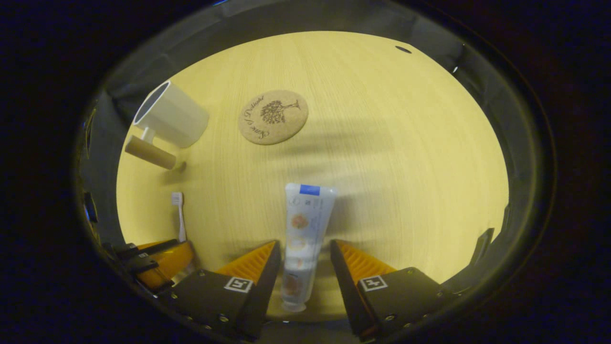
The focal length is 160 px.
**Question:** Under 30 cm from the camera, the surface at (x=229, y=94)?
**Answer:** Yes.

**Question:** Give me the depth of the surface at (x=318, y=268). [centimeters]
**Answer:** 14.3 cm.

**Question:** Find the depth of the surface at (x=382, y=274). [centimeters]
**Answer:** 7.3 cm.

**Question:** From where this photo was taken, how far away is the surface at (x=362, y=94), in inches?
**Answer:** 7.1 in.

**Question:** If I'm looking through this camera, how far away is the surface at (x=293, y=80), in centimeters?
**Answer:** 19.4 cm.

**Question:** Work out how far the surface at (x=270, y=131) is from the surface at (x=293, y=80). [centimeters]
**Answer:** 11.1 cm.

